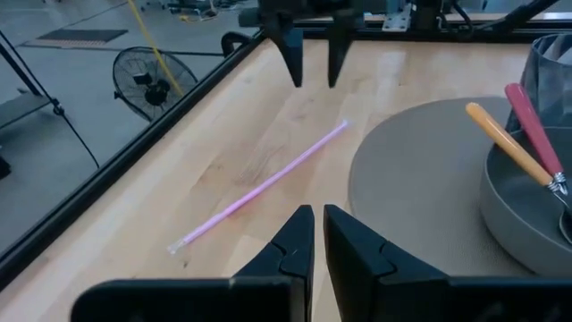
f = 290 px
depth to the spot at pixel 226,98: 52.9 centimetres
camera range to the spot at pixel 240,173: 37.7 centimetres
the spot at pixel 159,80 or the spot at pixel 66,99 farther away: the spot at pixel 66,99
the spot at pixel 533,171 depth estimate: 25.9 centimetres
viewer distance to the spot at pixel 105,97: 267.6 centimetres
